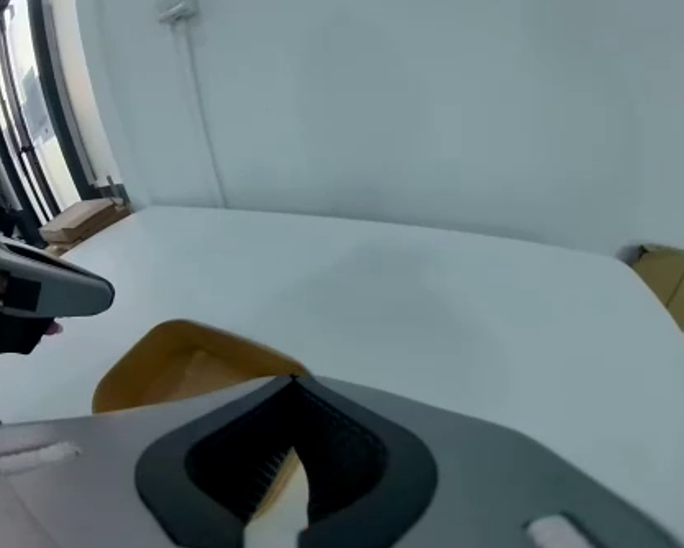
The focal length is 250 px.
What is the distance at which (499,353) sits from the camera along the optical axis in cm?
22.5

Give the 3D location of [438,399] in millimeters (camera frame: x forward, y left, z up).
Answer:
(196, -83, -105)

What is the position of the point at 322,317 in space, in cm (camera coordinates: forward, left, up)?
(27.4, 2.1, -4.9)

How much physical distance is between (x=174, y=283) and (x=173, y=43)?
51.9cm

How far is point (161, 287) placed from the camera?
313 mm

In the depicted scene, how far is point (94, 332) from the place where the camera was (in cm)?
23.5

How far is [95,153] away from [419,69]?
5.258ft

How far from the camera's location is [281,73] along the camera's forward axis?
0.36 meters

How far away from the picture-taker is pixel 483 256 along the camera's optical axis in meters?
0.34

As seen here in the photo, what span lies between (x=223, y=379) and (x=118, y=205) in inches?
30.75

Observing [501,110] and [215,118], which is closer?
[501,110]

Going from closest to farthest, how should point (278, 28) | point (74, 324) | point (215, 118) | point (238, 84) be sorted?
1. point (74, 324)
2. point (278, 28)
3. point (238, 84)
4. point (215, 118)

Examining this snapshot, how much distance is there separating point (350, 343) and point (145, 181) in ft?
2.42

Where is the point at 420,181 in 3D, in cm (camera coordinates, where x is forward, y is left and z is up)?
(45.5, -15.4, 17.5)

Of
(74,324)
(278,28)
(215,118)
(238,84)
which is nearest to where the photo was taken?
(74,324)

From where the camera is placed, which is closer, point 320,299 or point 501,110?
point 320,299

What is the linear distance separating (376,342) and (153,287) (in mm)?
330

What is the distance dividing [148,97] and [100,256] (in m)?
0.41

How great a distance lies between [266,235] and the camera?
1.385ft

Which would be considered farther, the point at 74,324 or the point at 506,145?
the point at 506,145

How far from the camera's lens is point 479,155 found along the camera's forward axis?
0.40 metres

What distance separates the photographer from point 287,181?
50.2 cm

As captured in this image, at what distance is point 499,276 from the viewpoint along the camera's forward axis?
0.31 metres
